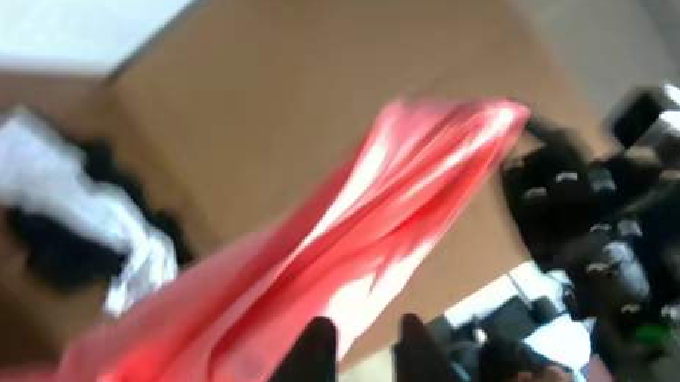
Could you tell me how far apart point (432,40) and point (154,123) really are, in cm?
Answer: 62.3 cm
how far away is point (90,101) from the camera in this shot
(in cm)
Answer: 96.0 cm
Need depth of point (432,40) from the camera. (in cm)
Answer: 91.0 cm
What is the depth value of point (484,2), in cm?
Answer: 87.5 cm
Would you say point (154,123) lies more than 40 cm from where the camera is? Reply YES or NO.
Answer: YES
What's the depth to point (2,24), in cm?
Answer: 71.6 cm
